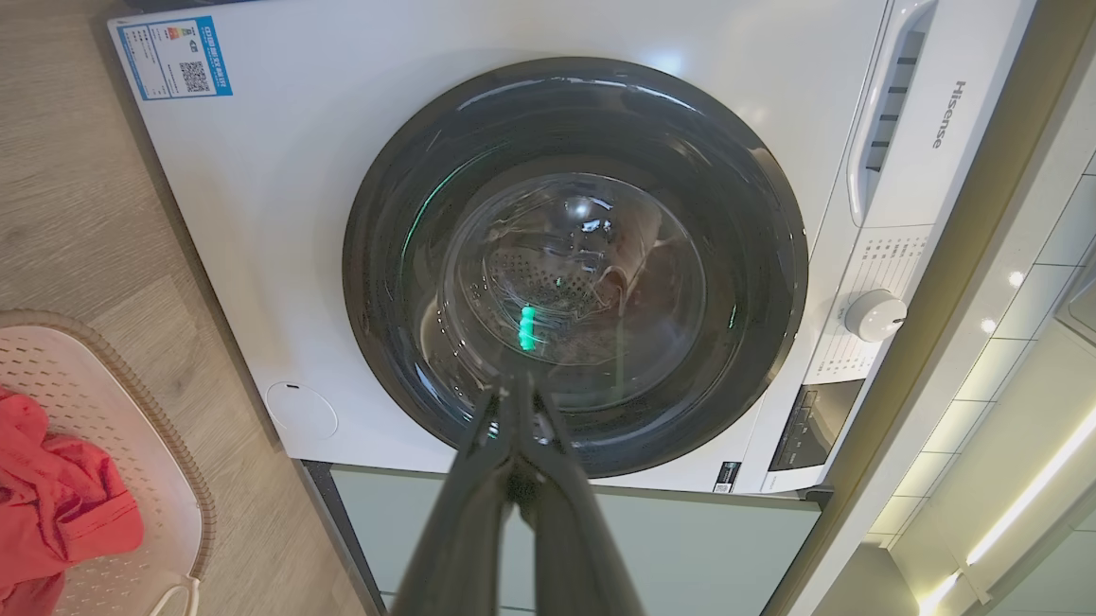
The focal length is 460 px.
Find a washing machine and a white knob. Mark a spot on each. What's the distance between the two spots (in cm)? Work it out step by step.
Washing machine: at (303, 189), depth ≈ 49.0 cm
White knob: at (873, 316), depth ≈ 46.2 cm
Difference in the image plane ≈ 60.5 cm
Depth difference = 49.0 − 46.2 = 2.8 cm
Total distance = √(difference in the image plane² + depth difference²) = √(60.5² + 2.8²) = 60.6 cm
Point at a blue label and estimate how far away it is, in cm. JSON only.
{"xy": [176, 56], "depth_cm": 43.6}
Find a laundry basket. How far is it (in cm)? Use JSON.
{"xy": [172, 473], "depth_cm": 41.1}
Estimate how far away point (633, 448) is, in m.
0.598
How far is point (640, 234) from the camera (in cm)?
48.3
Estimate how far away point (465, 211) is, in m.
0.480
